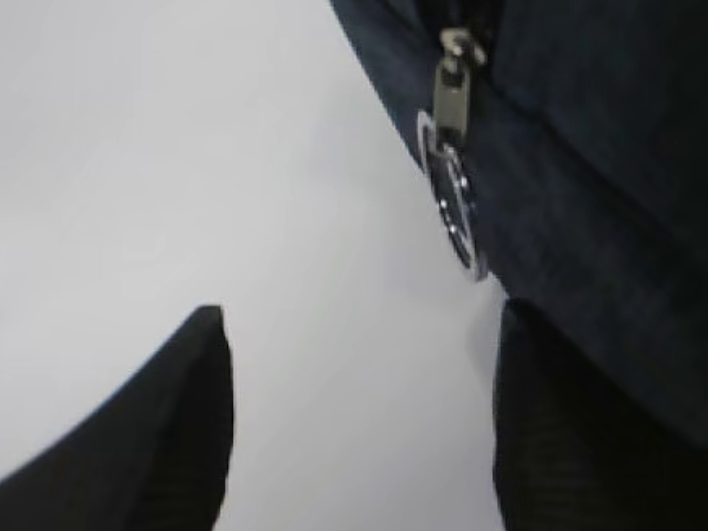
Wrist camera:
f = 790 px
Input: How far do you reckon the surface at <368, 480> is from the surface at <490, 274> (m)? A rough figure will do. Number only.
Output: 0.06
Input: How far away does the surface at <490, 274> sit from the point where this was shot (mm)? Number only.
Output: 194
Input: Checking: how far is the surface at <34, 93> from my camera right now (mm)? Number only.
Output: 245
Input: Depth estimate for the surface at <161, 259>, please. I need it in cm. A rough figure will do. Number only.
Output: 22
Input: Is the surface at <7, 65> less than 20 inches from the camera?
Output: Yes
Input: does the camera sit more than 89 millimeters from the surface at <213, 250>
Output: Yes
